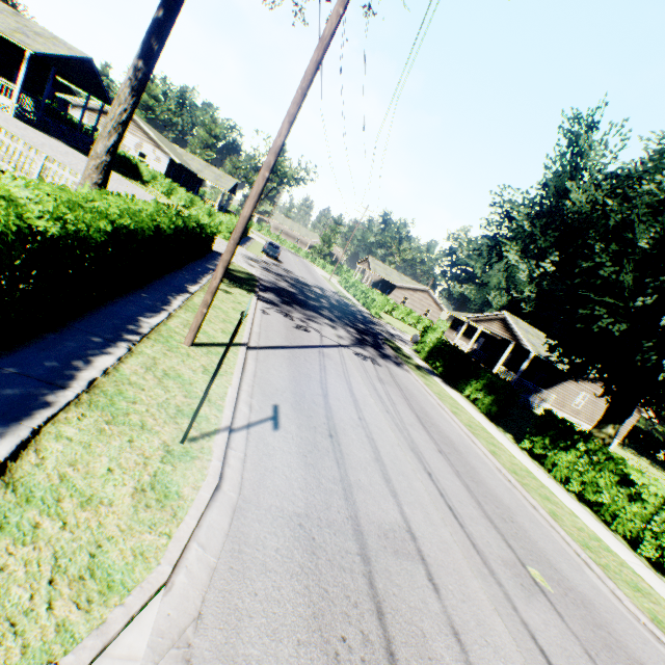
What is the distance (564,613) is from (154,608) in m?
6.60

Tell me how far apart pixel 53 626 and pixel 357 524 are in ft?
12.2

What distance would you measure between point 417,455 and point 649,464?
4710 centimetres

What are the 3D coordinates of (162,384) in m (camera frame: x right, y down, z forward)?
(-2.91, 0.90, 5.69)

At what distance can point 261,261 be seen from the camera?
29.9 m

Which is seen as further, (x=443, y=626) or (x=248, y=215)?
(x=248, y=215)

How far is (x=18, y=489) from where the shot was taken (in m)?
3.10

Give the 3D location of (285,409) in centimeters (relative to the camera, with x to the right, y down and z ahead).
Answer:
(-104, 170, 728)

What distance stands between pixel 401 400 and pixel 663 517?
8.11 metres

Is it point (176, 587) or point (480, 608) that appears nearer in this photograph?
point (176, 587)

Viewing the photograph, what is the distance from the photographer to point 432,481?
764 centimetres

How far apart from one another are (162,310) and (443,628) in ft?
27.8

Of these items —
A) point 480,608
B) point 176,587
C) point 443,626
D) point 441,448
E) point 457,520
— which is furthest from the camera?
point 441,448

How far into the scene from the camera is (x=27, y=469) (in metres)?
3.31

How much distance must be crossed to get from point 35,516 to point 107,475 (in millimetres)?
726

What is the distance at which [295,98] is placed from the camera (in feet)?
20.9

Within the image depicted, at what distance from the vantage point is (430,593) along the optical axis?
4.57 meters

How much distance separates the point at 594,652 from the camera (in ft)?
16.9

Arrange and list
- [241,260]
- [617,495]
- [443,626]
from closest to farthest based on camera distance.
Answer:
[443,626] < [617,495] < [241,260]

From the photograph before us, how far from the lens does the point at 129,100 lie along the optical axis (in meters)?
9.95

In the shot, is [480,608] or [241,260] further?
[241,260]

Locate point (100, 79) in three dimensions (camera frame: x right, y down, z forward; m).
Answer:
(-19.37, -21.10, 27.73)

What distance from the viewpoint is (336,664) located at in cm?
318
